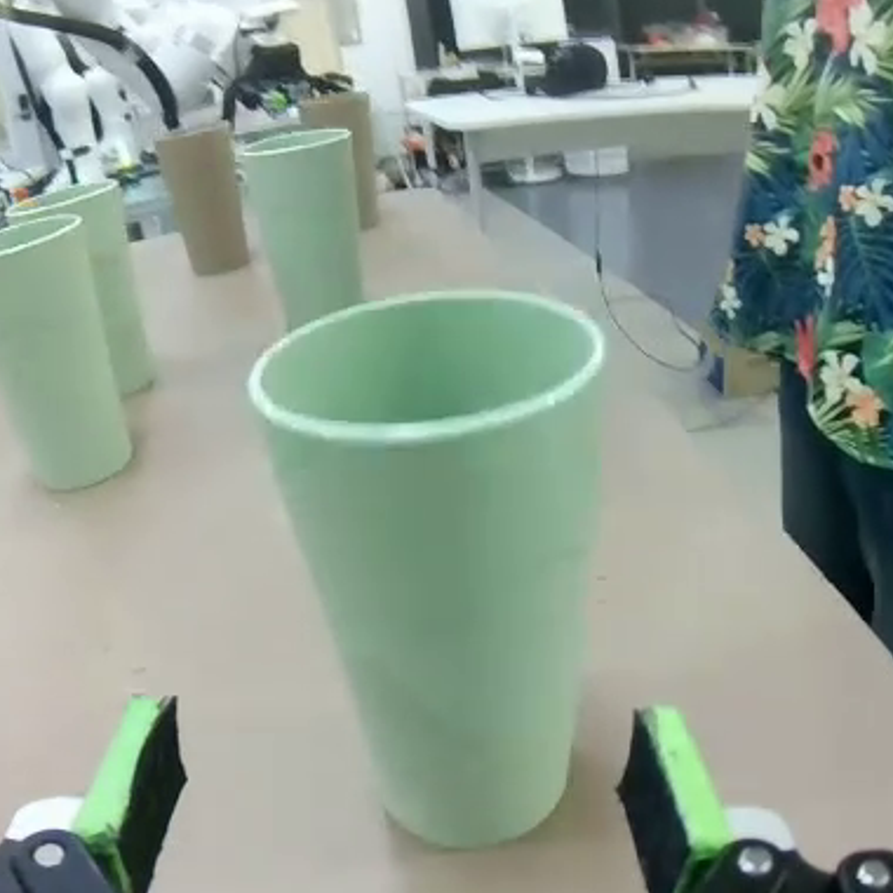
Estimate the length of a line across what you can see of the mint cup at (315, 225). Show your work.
Real span ≈ 7.6 cm
Edges: (261, 235), (358, 218)
Span in pixels = sqrt((358 - 261)^2 + (235 - 218)^2) = 98 px
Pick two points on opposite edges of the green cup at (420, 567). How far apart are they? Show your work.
Real span ≈ 7.2 cm
Edges: (308, 563), (588, 574)
Span in pixels = sqrt((588 - 308)^2 + (574 - 563)^2) = 280 px
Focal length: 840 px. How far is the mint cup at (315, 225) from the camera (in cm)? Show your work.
Distance = focal length * real span / span in pixels = 840 * 7.6 / 98 = 65.1 cm
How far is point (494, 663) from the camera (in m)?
0.21
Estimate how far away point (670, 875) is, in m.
0.09
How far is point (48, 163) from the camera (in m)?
3.10
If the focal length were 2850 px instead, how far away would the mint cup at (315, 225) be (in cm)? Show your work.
Distance = focal length * real span / span in pixels = 2850 * 7.6 / 98 = 221.0 cm
